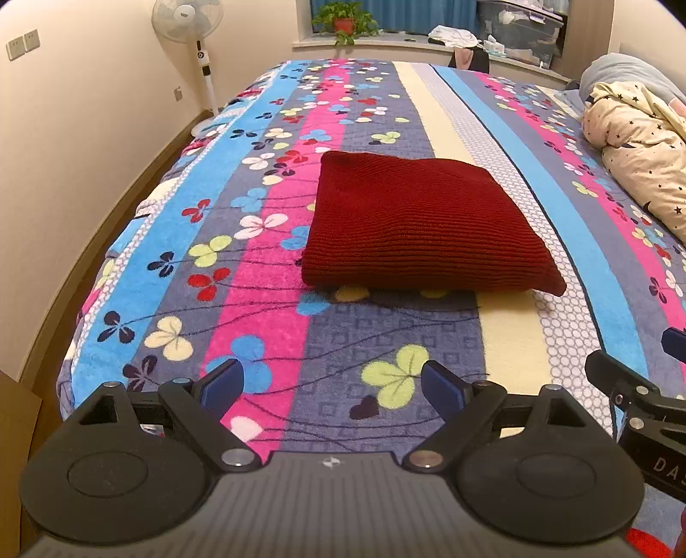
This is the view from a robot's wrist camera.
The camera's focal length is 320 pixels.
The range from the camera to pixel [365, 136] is 67.8 centimeters.
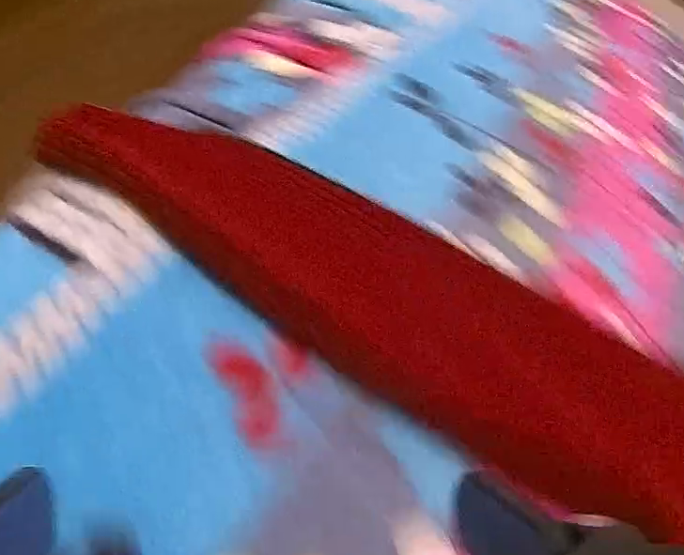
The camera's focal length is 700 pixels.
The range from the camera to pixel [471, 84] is 66.1 centimeters.
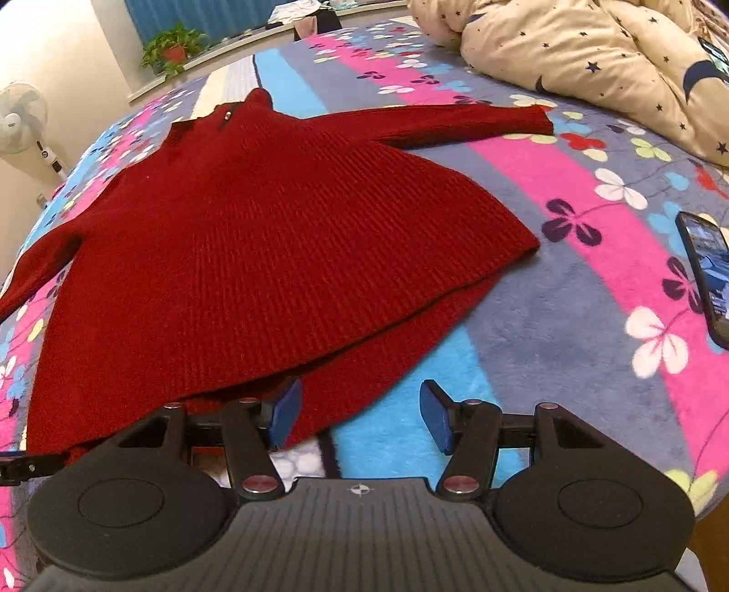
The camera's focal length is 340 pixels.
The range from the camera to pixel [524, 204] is 27.4 centimeters.
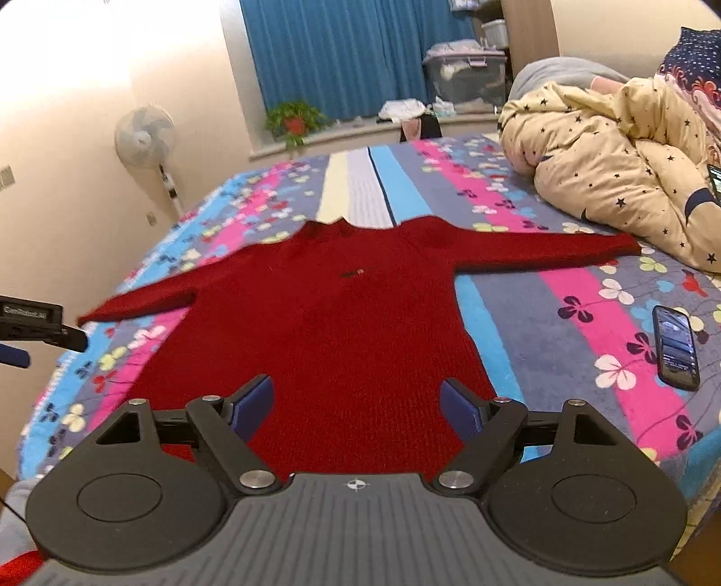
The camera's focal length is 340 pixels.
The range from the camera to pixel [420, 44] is 205.7 centimeters.
